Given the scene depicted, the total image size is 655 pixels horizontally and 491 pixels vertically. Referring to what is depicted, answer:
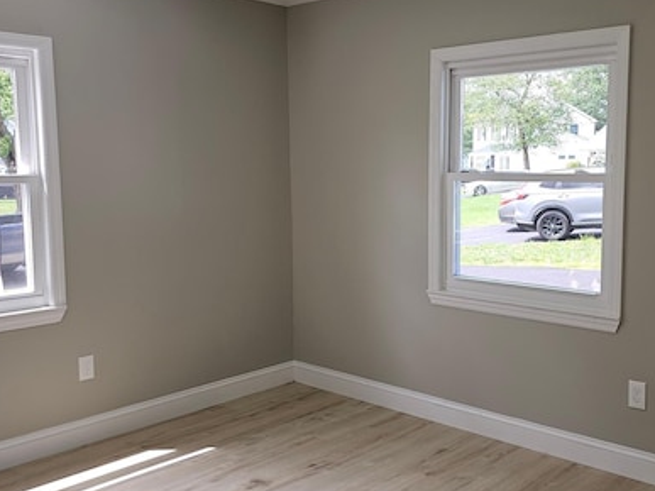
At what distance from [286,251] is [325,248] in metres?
0.31

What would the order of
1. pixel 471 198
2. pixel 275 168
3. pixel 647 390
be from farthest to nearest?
pixel 275 168 → pixel 471 198 → pixel 647 390

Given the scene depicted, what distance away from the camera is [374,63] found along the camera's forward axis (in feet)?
14.2

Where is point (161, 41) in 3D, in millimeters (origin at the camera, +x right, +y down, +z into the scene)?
(-893, -1106, 4176)

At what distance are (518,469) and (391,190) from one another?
1694 millimetres

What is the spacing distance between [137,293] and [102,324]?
25 centimetres

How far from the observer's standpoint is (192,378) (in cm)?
449

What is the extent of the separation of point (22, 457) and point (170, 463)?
0.71 meters

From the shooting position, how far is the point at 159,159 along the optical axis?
4.22 meters

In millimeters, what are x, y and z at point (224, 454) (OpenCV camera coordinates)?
(-517, 1055, 3854)

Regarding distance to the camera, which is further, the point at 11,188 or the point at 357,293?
the point at 357,293

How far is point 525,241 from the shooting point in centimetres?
381

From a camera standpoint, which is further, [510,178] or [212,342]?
[212,342]

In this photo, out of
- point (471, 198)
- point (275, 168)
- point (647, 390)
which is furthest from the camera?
point (275, 168)

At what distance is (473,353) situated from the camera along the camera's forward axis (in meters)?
4.03

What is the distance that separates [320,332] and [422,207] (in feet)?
3.86

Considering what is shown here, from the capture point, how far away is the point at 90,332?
4.02 metres

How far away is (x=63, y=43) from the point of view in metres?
3.80

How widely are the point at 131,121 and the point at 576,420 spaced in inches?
109

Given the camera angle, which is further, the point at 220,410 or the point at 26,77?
the point at 220,410

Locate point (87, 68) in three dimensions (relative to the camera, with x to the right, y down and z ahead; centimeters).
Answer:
(-120, -89, 389)

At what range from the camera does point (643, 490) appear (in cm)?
328

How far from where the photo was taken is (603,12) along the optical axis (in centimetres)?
333
